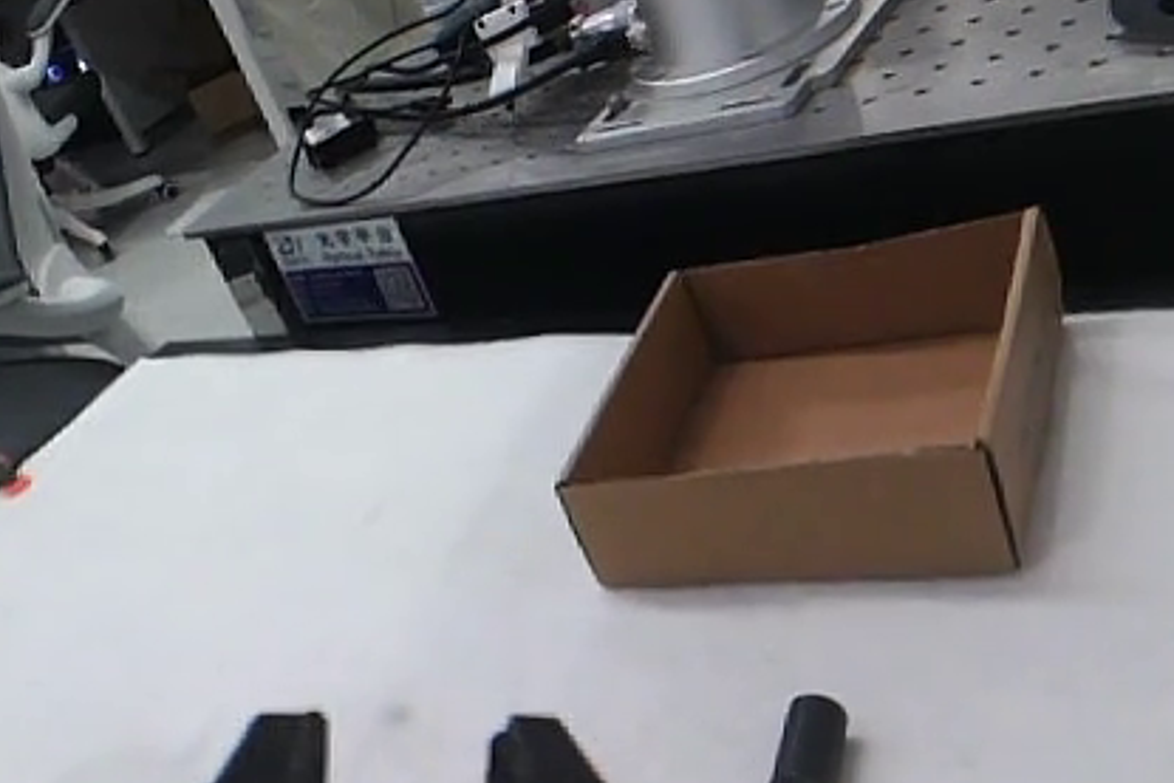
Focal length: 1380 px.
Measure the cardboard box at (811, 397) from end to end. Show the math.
Physical size ≈ 16.0 cm
Edges: (601, 405), (1050, 390)
Size in the image = √((1050 − 601)² + (405 − 390)²) = 449 px
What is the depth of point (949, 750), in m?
0.40
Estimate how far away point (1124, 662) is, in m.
0.40
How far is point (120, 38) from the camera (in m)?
4.84
